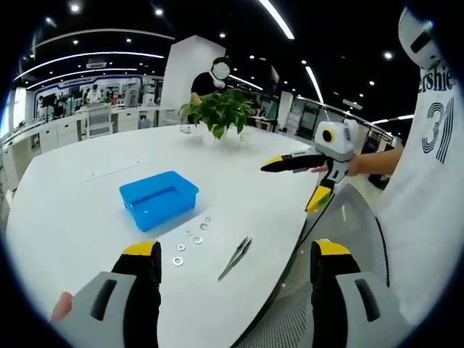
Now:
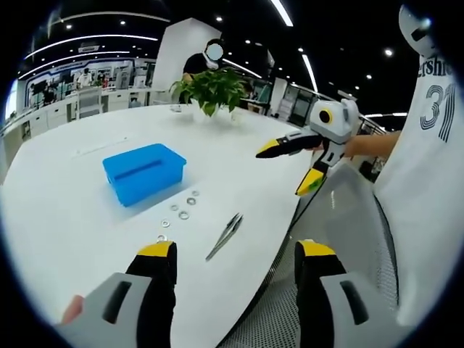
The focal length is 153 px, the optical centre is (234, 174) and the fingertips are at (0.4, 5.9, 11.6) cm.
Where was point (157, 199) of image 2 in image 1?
[172, 224]
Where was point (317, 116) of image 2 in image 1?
[321, 135]
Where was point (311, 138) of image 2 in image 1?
[315, 157]
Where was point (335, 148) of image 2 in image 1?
[339, 166]
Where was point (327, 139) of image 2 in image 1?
[330, 158]
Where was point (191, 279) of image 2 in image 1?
[204, 296]
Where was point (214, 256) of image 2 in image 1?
[226, 276]
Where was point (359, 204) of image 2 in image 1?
[361, 224]
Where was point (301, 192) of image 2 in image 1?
[311, 208]
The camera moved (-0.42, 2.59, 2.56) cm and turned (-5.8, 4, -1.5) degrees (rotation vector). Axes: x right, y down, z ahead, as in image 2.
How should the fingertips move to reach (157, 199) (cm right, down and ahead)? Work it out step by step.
In image 1: (172, 224)
Lens distortion: small
Without the rotation = (172, 224) rotated by (5.8, -4, 1.5) degrees = (160, 207)
Disparity in y = 207 − 199 = 8 px, too small to triangulate
Depth by eye ≈ 27.6 cm
Right of the camera ≈ -15.2 cm
Down from the camera ≈ 4.8 cm
Offset = (right, down, depth) − fingertips = (-15.2, 4.8, 27.6) − (0.4, 5.9, 11.6) = (-15.6, -1.1, 16.0) cm
Would closing now pinch that exact spot? no
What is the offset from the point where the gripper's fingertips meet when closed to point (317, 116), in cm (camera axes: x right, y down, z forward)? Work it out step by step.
In image 1: (321, 135)
Lens distortion: too large to triangulate
Depth by eye ≈ 22.8 cm
Right of the camera ≈ 14.9 cm
Down from the camera ≈ -10.4 cm
Offset = (right, down, depth) − fingertips = (14.9, -10.4, 22.8) − (0.4, 5.9, 11.6) = (14.5, -16.3, 11.2) cm
Would closing now pinch that exact spot? no
